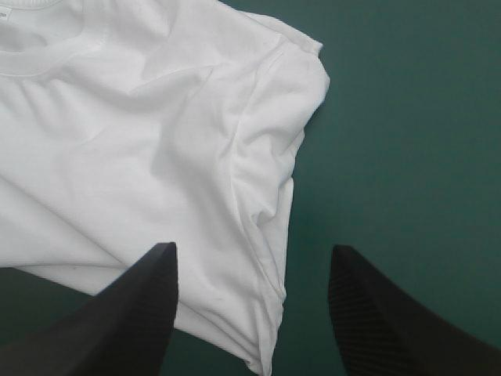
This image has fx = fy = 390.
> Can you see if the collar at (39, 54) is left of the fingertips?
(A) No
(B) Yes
(B)
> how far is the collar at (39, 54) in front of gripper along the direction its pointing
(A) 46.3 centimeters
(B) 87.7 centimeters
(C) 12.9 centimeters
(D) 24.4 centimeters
(D)
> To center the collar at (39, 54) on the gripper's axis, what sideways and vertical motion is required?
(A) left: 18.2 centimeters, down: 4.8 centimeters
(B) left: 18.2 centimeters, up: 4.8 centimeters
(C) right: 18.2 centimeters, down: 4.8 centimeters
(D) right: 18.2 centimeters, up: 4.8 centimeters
(B)
